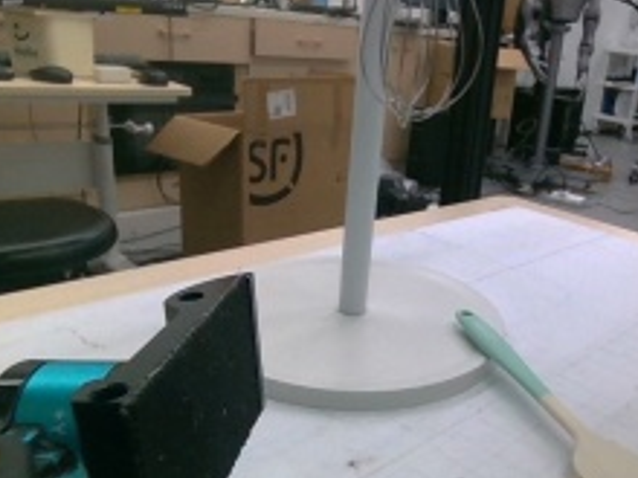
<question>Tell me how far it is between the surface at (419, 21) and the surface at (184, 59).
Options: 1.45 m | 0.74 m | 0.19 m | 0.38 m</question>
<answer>1.45 m</answer>
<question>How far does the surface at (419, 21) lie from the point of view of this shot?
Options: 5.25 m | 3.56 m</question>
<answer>3.56 m</answer>
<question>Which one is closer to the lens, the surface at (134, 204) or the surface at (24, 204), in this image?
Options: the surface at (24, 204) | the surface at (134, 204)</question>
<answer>the surface at (24, 204)</answer>
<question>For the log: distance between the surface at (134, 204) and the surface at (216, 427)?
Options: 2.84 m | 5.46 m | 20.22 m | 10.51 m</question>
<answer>2.84 m</answer>
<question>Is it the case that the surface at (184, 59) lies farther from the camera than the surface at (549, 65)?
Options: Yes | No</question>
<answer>No</answer>
